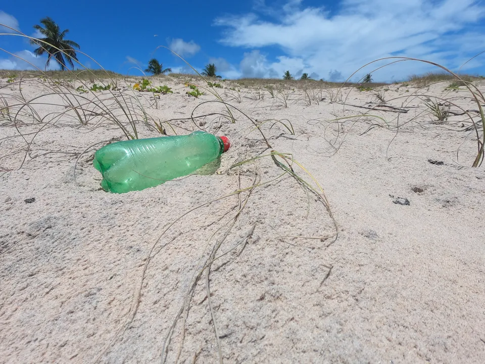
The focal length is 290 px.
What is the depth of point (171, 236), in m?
0.496
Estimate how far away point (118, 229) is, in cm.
50.1
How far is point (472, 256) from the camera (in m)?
0.472
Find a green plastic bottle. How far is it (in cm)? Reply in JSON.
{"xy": [155, 160], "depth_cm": 64.9}
